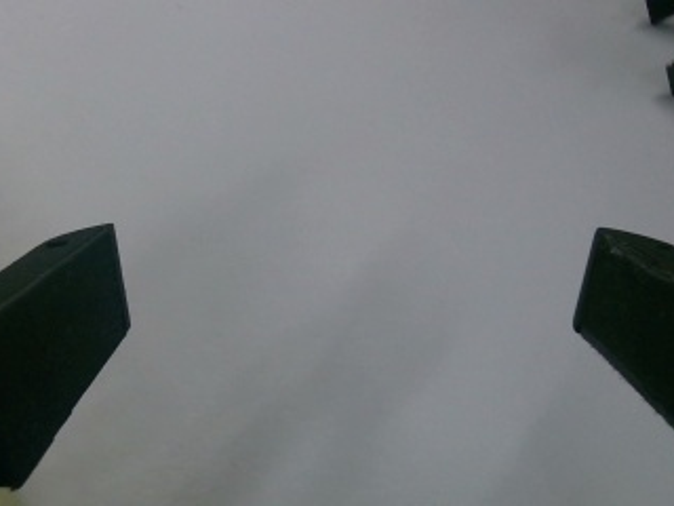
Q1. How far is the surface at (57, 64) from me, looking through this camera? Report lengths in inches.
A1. Approximately 10.1in.

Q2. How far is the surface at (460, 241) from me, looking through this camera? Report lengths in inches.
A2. Approximately 8.2in.

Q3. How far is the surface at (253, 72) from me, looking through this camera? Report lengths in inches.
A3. Approximately 10.3in.

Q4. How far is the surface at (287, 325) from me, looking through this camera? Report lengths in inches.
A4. Approximately 7.1in.

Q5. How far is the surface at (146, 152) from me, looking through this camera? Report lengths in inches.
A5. Approximately 8.8in.

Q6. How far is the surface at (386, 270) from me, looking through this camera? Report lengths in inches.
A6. Approximately 7.8in.

